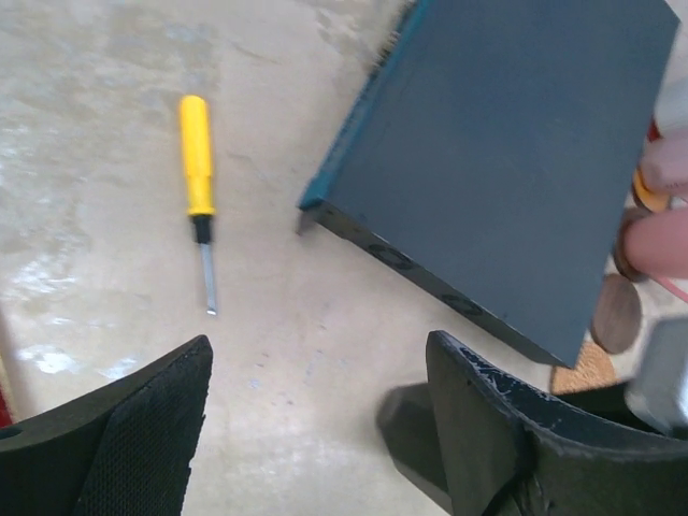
- What's nearer the camera in this picture, the spot at (598, 141) or the yellow screwdriver at (197, 172)?
- the yellow screwdriver at (197, 172)
- Which is farther from the spot the photo was taken from, the spot at (475, 247) or the dark brown coaster at (617, 314)?
- the dark brown coaster at (617, 314)
- From this vantage point, how far off is the spot at (367, 247), in inches? Spell it out.
- fourteen inches
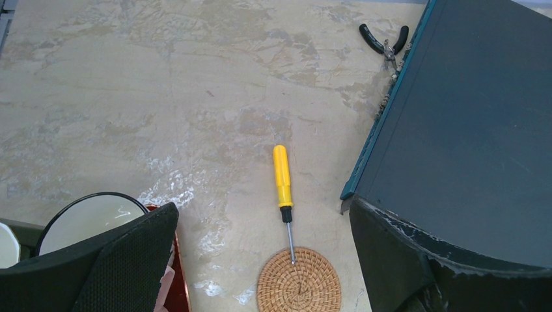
- Which is farther from the spot the photo was taken from, the large dark panel at (469, 117) or the tan coaster at (299, 283)?
- the large dark panel
- From this vantage point, how far off is the spot at (384, 37), in inches? Spell it out.
- eighteen inches
